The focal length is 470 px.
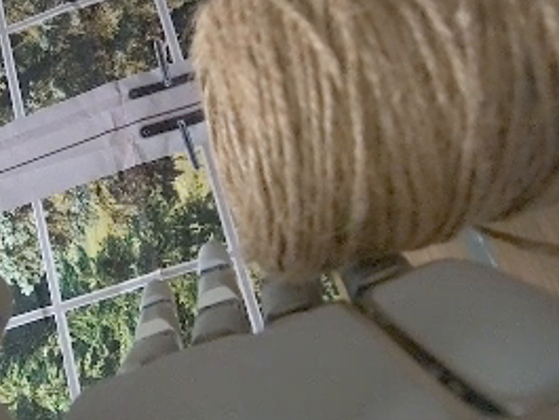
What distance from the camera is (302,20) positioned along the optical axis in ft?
0.325

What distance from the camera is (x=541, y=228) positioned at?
21.0 cm

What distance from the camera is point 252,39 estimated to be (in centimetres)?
9.9

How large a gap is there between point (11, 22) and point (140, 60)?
18.3 cm

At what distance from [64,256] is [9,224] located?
76 millimetres

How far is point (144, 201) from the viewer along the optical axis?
0.498 metres

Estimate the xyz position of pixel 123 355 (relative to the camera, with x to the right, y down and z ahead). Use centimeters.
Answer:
(-15.9, 14.0, 46.2)

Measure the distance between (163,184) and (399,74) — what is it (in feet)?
1.407

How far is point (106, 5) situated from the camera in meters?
0.555

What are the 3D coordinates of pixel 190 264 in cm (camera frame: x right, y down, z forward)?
(-9.3, 5.3, 49.2)

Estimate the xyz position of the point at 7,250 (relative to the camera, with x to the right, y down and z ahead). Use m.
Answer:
(-0.300, 0.042, 0.465)

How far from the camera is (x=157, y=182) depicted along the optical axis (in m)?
0.505

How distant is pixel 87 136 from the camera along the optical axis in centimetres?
50.6

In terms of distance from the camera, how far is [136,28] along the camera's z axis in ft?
1.803

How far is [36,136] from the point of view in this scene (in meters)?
0.500
